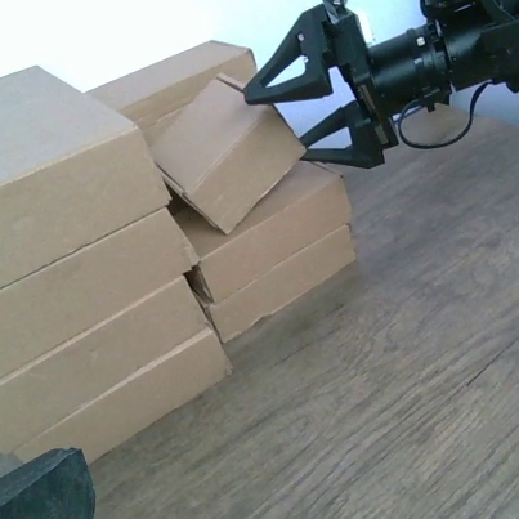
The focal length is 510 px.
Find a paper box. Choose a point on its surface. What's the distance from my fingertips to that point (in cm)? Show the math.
Where the fingertips would meet: pixel (322, 476), depth ~ 9.5 cm
Paper box: pixel (227, 150), depth ~ 43.5 cm
Forward = object depth - fingertip depth = 43.5 - 9.5 = 34.0 cm
Right of the fingertips ~ -8.0 cm
Down from the fingertips ~ -15.8 cm
Total distance = sqrt(forward**2 + right**2 + down**2) = sqrt(34.0**2 + (-8.0)**2 + (-15.8)**2) = 38.3 cm
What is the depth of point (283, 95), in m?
0.380
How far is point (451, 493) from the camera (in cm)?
37.0
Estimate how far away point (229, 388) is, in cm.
47.5
